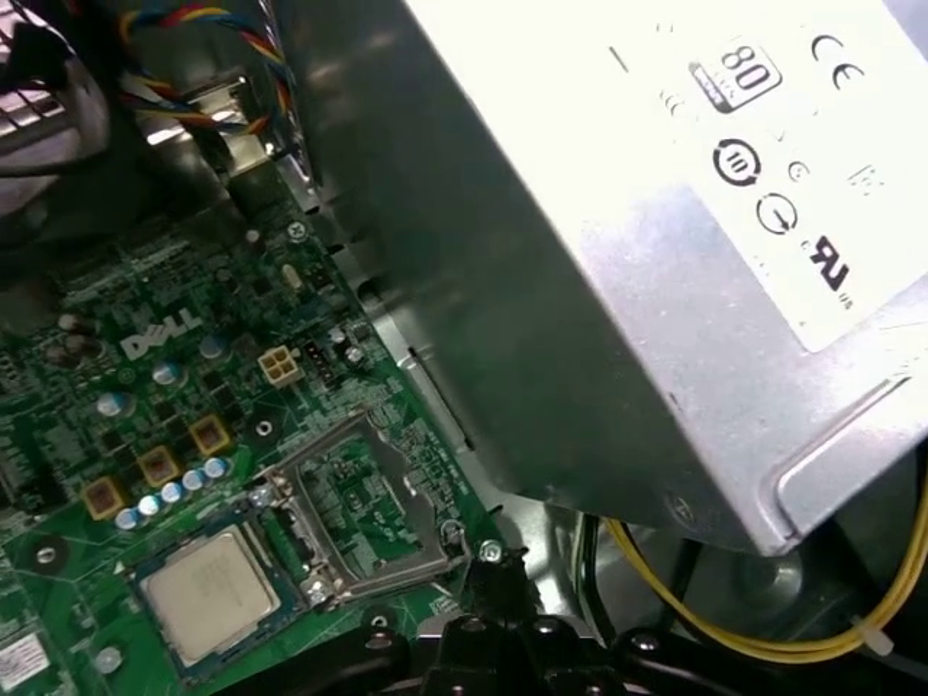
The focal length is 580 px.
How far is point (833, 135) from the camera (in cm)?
7.6
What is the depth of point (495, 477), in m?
0.205
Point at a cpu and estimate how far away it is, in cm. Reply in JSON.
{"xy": [209, 586], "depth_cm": 17.8}
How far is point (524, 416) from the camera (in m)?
0.126
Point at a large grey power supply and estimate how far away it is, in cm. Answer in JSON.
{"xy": [653, 219], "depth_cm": 7.0}
